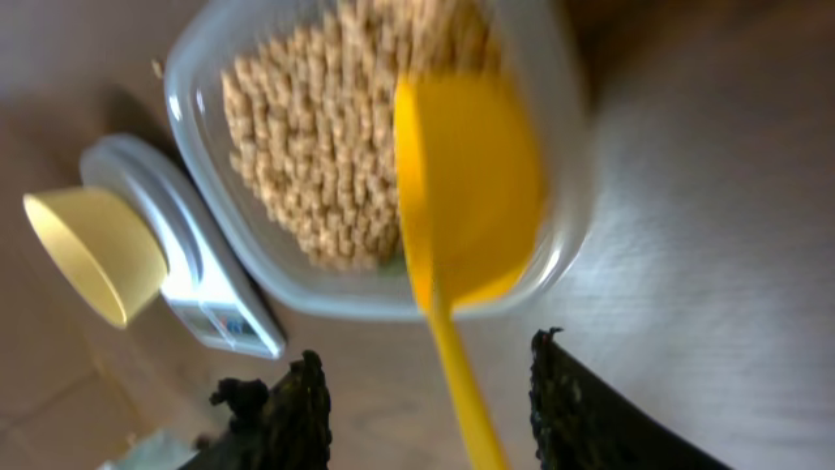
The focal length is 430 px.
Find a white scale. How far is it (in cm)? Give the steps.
Pixel: (210, 294)
Opposite edges: (104, 137), (259, 355)
Size in the image = √((259 − 104)² + (355 − 137)²) = 267 px
Physical size ≈ 22.6 cm
Distance from the camera = focal length × physical size ÷ size in the image = 430 × 22.6 ÷ 267 = 36.4 cm
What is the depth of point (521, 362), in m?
0.237
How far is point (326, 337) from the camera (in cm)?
34.3
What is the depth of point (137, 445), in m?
1.012
